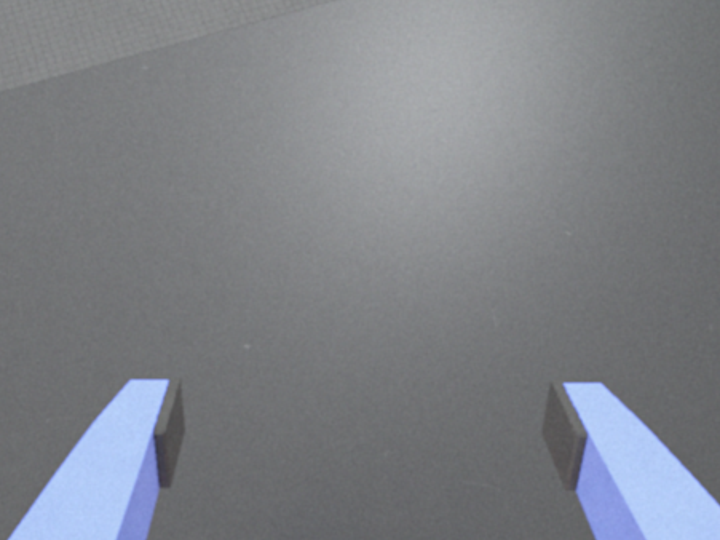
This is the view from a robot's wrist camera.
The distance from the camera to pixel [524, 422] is 0.307 m.
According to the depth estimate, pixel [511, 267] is 0.335 m from the camera.
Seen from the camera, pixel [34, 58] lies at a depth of 1.126 m.
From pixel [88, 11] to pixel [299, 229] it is 1.000 m.
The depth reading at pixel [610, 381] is 0.317 m.
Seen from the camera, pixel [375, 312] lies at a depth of 0.322 m.
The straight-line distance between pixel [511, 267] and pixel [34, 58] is 1.017 m.
